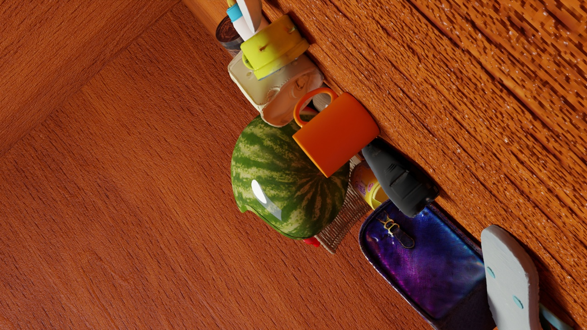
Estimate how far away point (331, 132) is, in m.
0.56
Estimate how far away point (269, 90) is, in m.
0.61
